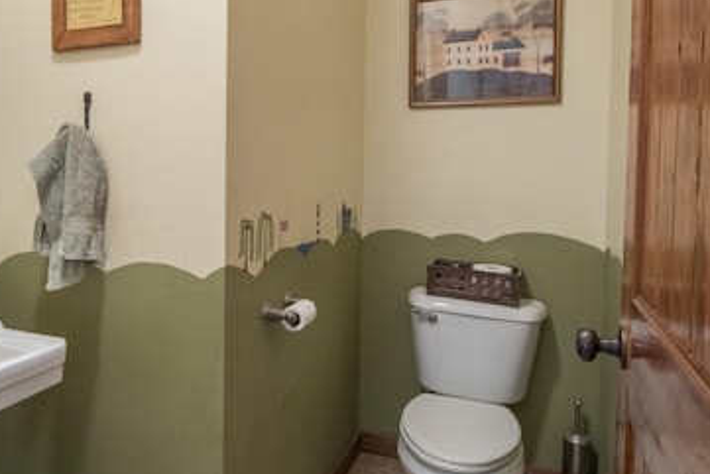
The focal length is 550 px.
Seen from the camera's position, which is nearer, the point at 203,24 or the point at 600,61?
the point at 203,24

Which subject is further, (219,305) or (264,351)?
(264,351)

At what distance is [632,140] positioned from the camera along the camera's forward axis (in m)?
1.04

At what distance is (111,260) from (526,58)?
1629 mm

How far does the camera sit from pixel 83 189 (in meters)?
1.23

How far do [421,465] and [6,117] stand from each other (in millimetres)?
1536

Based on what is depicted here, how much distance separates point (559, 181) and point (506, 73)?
44 centimetres

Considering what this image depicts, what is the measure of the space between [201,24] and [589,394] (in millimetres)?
1873

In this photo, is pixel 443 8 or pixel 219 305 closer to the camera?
pixel 219 305

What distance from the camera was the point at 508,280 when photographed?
2.09 meters

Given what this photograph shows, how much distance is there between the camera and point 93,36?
125 cm

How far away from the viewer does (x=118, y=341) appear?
133cm

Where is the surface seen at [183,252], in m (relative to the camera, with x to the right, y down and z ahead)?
(-0.41, 0.04, 1.26)

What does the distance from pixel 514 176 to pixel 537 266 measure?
0.34 metres

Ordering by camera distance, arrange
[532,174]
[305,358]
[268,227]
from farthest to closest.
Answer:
[532,174]
[305,358]
[268,227]

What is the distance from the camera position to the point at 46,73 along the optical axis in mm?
1320

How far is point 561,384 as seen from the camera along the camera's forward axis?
224 cm

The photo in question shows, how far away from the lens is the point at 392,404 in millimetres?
2411

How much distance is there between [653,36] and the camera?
2.96 feet

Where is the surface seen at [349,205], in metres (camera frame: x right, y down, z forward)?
(-0.04, -0.12, 2.14)

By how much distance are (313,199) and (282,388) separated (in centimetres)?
59

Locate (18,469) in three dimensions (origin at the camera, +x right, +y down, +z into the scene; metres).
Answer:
(-0.96, 0.66, 1.47)

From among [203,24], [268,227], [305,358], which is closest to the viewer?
[203,24]
